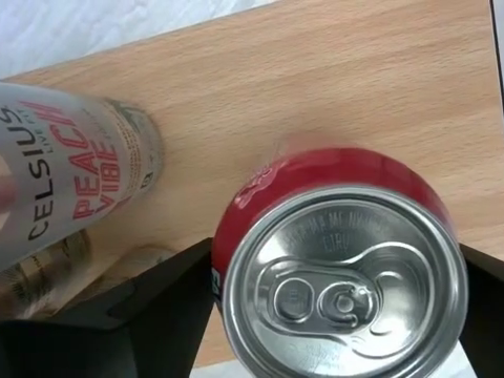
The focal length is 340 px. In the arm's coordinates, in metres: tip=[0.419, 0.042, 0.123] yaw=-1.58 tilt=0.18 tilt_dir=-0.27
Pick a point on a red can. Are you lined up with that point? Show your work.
Red can: at (341, 261)
Where the gripper would land: (323, 251)
Gap right in the image ≈ 0.000 m
Gap up in the image ≈ 0.008 m, after correcting for the viewing angle (in raw pixels, the point is below the landing spot)
Image right, in the arm's axes = (cos(yaw), sin(yaw)) = (cos(-1.58), sin(-1.58)) = (-0.009, -1.000)
Image up, in the arm's axes = (-sin(yaw), cos(yaw)) = (1.000, -0.009)
Move = gap right * image right + gap up * image up = 0.000 * (-0.009, -1.000) + 0.008 * (1.000, -0.009) = (0.008, 0.000) m
New position = tip + move = (0.419, 0.042) + (0.008, 0.000) = (0.427, 0.042) m
Distance to move = sqrt(0.008^2 + 0.000^2) = 0.008 m
Lined up (within 0.02 m)? 0.008 < 0.02, so yes
